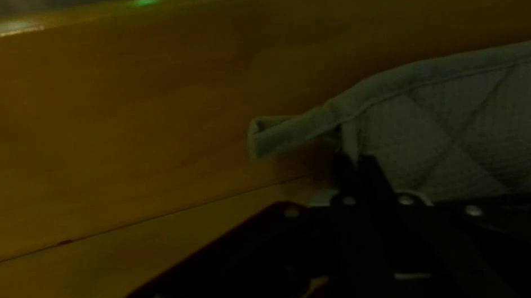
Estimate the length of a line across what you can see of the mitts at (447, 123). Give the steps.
True size ≈ 6.6 cm
Edge pixels: (441, 57), (455, 198)
Apparent size = √((455 - 441)² + (198 - 57)²) = 142 px
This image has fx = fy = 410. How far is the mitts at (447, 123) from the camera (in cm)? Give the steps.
Distance from the camera = focal length · true size / apparent size = 410 · 6.6 / 142 = 19.1 cm
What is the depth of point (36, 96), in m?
0.152
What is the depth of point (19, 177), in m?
0.157
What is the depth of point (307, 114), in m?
0.168
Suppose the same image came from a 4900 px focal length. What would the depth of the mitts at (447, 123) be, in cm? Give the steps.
Distance from the camera = focal length · true size / apparent size = 4900 · 6.6 / 142 = 227.7 cm
